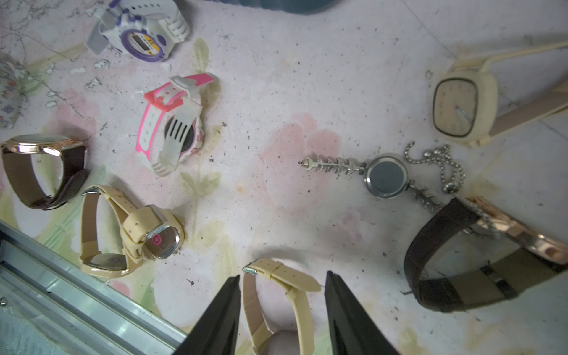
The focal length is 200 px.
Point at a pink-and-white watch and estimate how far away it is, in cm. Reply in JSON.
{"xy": [174, 106], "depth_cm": 12.8}
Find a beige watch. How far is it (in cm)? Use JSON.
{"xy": [160, 224], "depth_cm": 12.7}
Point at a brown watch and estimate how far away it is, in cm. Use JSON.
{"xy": [488, 285], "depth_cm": 11.1}
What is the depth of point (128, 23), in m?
0.13
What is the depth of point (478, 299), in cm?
11.0
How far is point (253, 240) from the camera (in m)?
0.16
